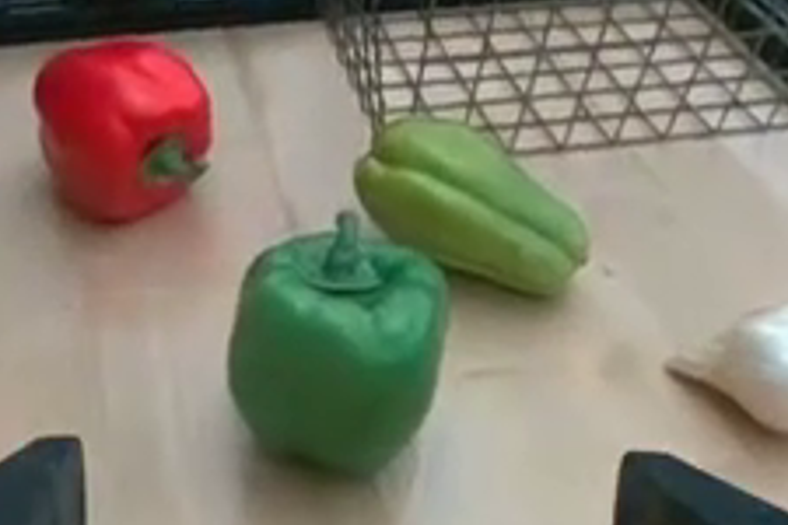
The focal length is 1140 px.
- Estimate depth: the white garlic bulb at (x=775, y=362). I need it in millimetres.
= 413
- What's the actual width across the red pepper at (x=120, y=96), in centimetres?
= 7.5
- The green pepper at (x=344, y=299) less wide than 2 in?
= no
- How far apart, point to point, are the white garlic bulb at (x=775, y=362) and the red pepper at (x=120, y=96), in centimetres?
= 28.5
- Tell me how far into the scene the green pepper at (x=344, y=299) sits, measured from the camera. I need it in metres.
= 0.379
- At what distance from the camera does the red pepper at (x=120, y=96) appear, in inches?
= 19.6
